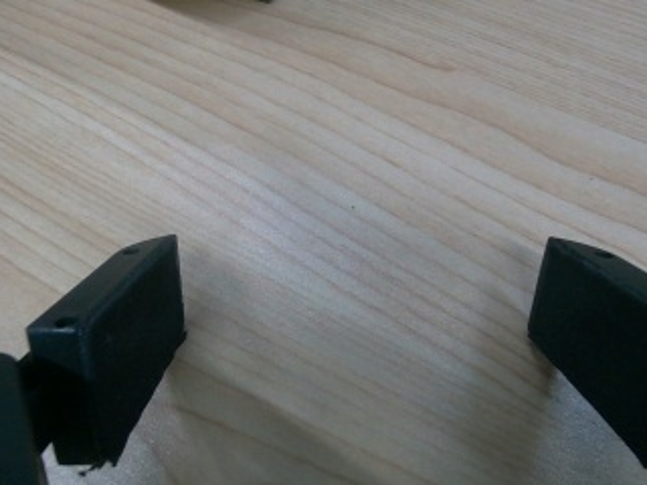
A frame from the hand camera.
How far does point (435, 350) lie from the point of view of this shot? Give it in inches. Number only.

3.9

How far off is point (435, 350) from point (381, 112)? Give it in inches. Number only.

2.8

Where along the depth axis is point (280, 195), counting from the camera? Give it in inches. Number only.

4.6

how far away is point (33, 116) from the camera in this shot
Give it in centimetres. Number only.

12.9

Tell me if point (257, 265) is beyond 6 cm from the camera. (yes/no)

Yes

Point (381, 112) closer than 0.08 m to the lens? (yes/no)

No

